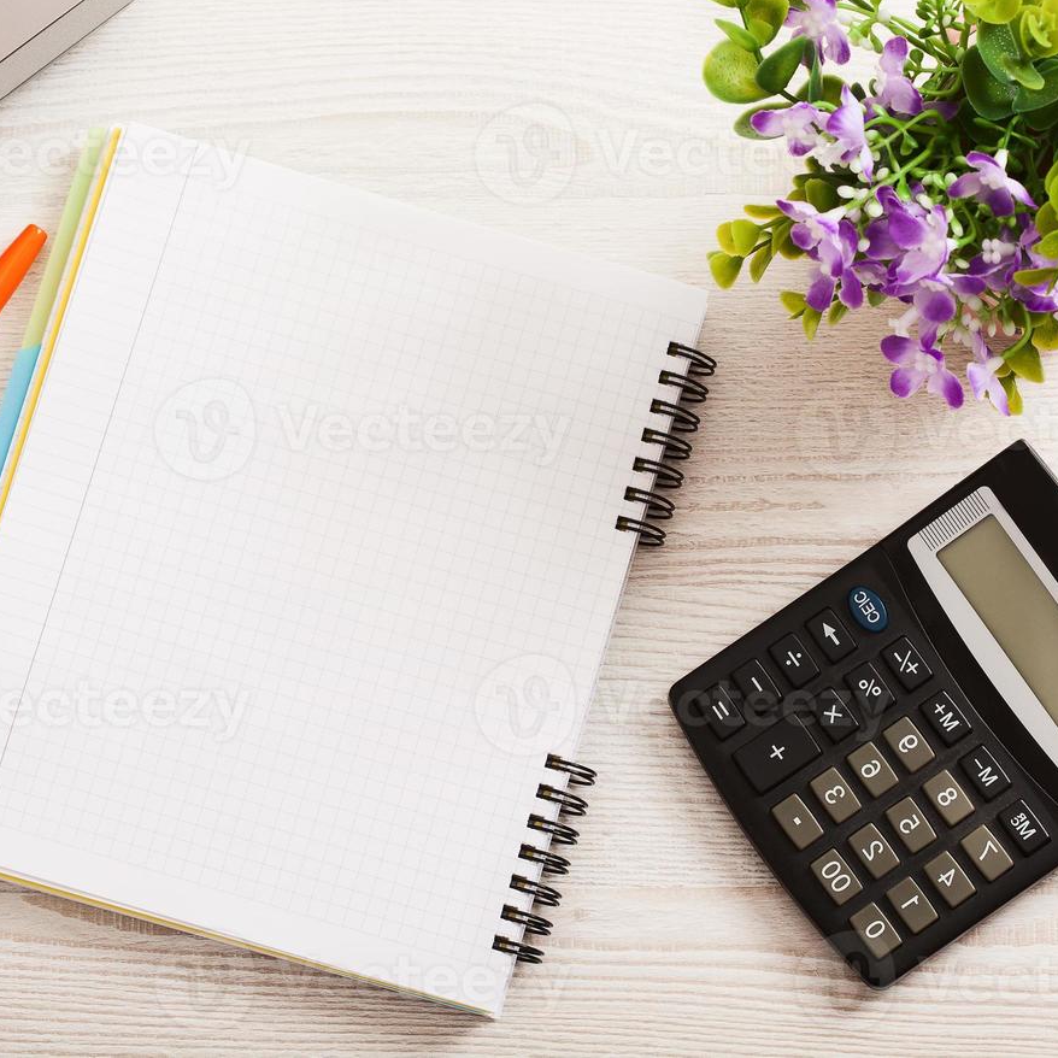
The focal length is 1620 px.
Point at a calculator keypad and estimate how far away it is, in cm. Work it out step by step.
Position in the image: (871, 777)
Edge pixels: (769, 624), (967, 926)
Size in the image = √((967 - 769)² + (926 - 624)²) = 361 px
Real size ≈ 9.9 cm
Distance = focal length × real size / size in the image = 1620 × 9.9 / 361 = 44.4 cm
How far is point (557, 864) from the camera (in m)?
0.446
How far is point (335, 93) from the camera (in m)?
0.468
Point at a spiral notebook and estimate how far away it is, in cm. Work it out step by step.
Position in the image: (303, 574)
Edge pixels: (160, 921), (445, 219)
Size in the image = √((445 - 160)² + (921 - 219)²) = 758 px
Real size ≈ 21.0 cm
Distance = focal length × real size / size in the image = 1620 × 21.0 / 758 = 44.9 cm
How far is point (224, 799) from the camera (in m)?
0.446
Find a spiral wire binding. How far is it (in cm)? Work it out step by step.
Position in the image: (646, 538)
Edge pixels: (518, 963), (694, 352)
Size in the image = √((694 - 518)² + (963 - 352)²) = 636 px
Real size ≈ 17.7 cm
Distance = focal length × real size / size in the image = 1620 × 17.7 / 636 = 45.1 cm
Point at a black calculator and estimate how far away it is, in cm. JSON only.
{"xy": [947, 715], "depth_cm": 44.3}
